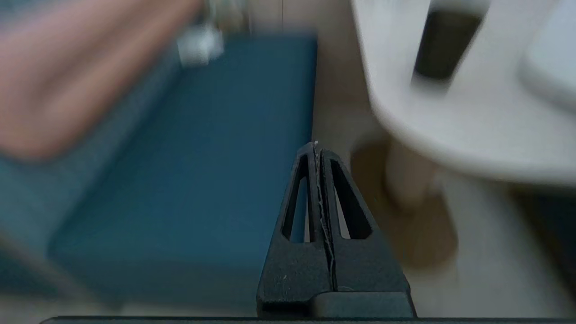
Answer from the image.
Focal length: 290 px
Looking at point <61, 88> and point <458, 221>, the one further back is point <458, 221>.
Going straight from the cup located at <439, 47> to point <458, 221> covers 987 mm.
The picture puts the cup located at <439, 47> at a depth of 417 mm.
As the crow flies, point <197, 28> to point <381, 83> is 1053 mm.
